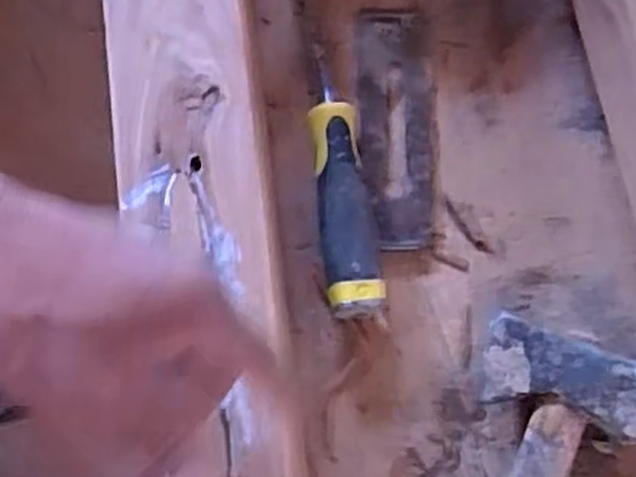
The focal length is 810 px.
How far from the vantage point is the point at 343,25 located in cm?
51.1

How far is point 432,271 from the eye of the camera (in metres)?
0.477

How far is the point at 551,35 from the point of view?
1.673 ft

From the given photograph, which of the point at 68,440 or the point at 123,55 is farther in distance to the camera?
the point at 68,440

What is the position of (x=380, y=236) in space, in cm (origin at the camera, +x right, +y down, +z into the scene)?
(3.7, -0.1, 47.7)

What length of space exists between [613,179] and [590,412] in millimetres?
146

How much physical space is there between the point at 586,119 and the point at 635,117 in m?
0.067

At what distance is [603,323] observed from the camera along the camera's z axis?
0.471 metres

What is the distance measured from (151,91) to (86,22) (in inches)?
38.13

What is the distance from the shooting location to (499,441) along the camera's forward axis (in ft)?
1.503

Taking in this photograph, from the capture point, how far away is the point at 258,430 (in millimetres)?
392

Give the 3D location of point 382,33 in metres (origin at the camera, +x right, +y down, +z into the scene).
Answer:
(0.040, -0.127, 0.503)

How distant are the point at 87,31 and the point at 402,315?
3.336ft

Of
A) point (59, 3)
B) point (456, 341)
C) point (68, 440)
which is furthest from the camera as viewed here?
point (59, 3)

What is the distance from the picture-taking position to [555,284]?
47.6 cm

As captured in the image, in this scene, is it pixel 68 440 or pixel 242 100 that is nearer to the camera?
pixel 242 100

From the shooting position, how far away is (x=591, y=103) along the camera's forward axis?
49.6 cm

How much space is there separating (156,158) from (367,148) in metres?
0.135

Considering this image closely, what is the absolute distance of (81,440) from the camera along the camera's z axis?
1.160 m

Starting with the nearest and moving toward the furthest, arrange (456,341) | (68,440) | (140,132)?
1. (140,132)
2. (456,341)
3. (68,440)

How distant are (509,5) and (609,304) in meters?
0.199

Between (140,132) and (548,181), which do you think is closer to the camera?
(140,132)

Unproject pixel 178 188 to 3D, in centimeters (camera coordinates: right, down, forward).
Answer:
(-7.1, -2.5, 41.5)
